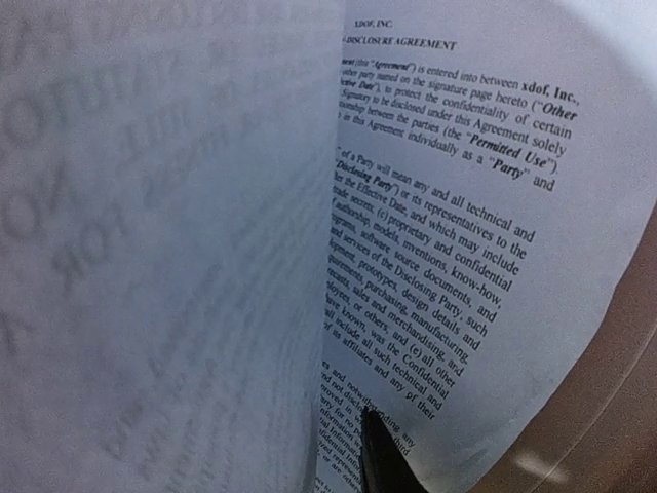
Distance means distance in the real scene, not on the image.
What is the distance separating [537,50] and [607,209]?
4.4cm

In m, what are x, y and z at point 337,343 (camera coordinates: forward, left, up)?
(0.118, -0.002, -0.034)

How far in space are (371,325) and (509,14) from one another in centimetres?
10.3

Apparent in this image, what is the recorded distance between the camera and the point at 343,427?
11.3cm

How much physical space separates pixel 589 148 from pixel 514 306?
0.042 meters

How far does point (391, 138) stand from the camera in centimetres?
10.6

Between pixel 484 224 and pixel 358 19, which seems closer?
pixel 484 224

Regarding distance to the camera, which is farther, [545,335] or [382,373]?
[382,373]

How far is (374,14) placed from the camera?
0.112 metres

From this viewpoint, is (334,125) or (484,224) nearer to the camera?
(484,224)

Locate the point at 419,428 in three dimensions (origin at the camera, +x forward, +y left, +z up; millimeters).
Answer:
(92, -26, -54)

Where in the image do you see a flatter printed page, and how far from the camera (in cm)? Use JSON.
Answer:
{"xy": [452, 267], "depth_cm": 9.0}

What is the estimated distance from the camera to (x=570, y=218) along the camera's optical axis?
2.65 inches

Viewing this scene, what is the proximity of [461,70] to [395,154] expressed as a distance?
0.033 metres

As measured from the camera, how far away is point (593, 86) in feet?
0.199

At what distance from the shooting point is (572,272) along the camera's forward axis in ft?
0.219

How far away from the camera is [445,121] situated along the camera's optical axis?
9.2 centimetres

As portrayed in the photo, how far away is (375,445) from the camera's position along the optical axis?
73mm
